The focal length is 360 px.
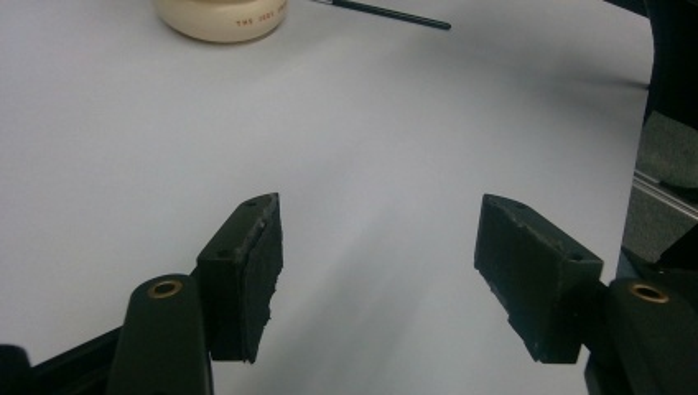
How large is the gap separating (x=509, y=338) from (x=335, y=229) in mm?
105

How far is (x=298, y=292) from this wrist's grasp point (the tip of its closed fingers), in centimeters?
8.2

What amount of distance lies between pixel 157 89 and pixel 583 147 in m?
0.310

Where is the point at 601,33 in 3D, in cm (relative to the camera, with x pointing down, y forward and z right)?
(-17.4, 37.5, 26.7)

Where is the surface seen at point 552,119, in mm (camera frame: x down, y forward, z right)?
(-63, 283, 162)

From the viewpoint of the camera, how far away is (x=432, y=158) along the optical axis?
0.789 ft

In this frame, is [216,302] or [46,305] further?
[46,305]

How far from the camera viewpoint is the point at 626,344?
0.056 m

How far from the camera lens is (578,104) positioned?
0.300m

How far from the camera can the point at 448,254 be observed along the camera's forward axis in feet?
0.660

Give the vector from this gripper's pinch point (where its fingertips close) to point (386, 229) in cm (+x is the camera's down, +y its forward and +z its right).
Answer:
(1.1, 9.1, 1.1)

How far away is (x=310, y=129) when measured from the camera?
23.9cm

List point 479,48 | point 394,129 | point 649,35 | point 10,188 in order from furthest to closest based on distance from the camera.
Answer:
1. point 649,35
2. point 479,48
3. point 394,129
4. point 10,188

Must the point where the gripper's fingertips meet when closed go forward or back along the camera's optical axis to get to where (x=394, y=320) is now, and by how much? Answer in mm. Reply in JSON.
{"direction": "forward", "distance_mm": 63}

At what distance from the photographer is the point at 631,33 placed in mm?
385

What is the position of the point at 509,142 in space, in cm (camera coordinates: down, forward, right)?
(-4.1, 26.1, 11.7)

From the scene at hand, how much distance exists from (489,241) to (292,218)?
124 millimetres

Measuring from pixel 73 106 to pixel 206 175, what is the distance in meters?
0.100

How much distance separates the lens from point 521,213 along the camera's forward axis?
0.290ft

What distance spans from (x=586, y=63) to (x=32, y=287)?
1.455ft

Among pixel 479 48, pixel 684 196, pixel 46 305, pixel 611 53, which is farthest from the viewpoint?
pixel 684 196

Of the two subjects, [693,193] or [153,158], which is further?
[693,193]

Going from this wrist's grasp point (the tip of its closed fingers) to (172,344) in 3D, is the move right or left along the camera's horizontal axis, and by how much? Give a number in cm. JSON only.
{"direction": "left", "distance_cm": 3.6}

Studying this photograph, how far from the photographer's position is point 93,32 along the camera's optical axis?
0.857 ft

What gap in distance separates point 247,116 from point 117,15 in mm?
148

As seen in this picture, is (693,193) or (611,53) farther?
(693,193)

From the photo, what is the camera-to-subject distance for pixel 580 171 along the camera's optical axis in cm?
25.4
